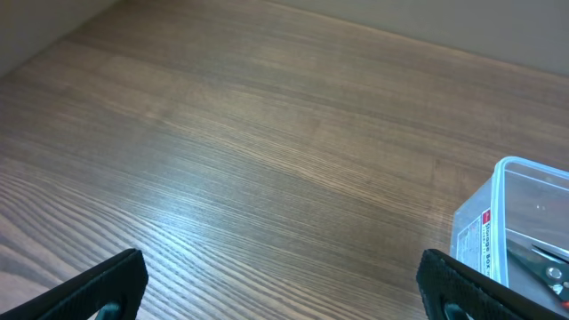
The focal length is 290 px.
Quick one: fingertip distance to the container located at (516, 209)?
It's 354 mm.

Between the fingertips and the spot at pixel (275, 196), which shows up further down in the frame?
In the frame, the fingertips appear further down.

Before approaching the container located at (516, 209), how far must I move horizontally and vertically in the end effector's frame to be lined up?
You'd move 266 mm right and 122 mm down.

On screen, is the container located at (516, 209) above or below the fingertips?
The container located at (516, 209) appears above the fingertips in the picture.

